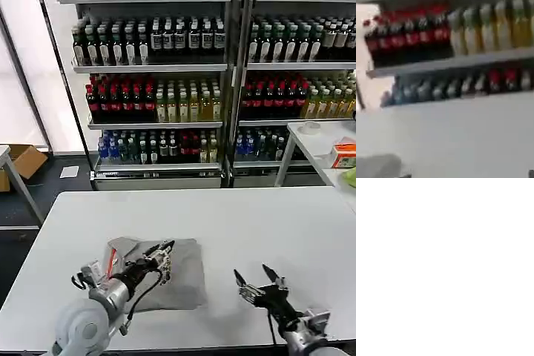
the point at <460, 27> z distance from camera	1.39 meters
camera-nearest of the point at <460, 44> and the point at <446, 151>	the point at <446, 151>
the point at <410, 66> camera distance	1.47 meters
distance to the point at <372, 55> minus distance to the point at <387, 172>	1.14 meters
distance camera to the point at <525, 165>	0.37 meters
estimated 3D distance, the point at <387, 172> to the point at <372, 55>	1.21 meters
